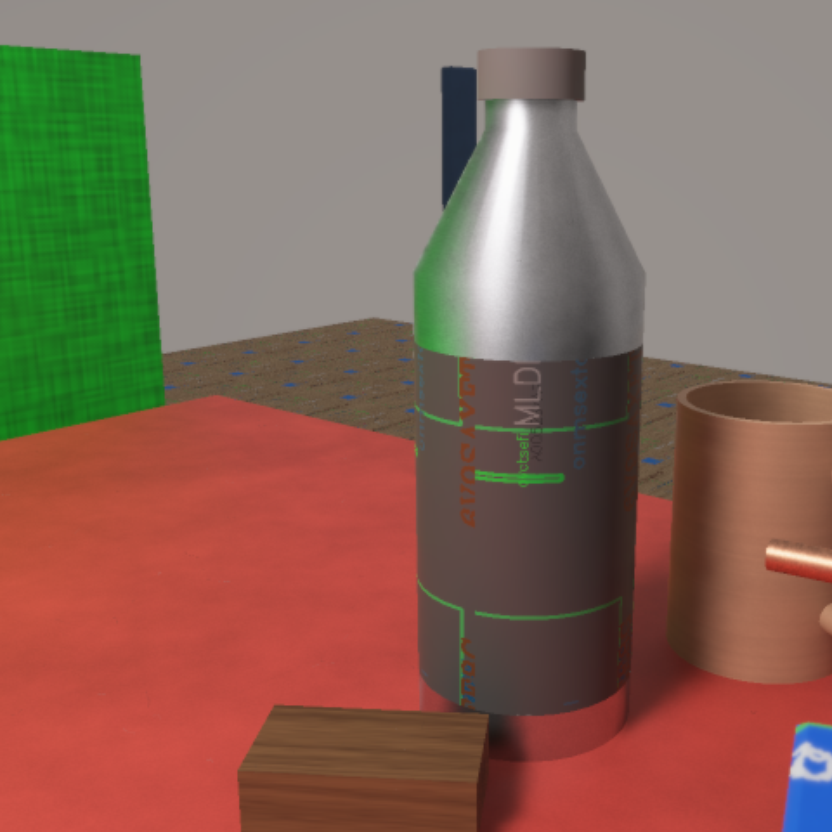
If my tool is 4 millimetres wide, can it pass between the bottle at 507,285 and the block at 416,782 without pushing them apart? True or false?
true
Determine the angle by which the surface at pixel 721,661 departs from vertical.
0°
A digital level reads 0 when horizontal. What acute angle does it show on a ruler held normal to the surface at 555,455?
0°
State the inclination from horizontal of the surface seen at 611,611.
90°
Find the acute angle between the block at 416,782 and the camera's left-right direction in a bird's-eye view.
9°
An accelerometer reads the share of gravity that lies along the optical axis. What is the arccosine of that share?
76°
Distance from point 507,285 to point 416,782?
130 millimetres
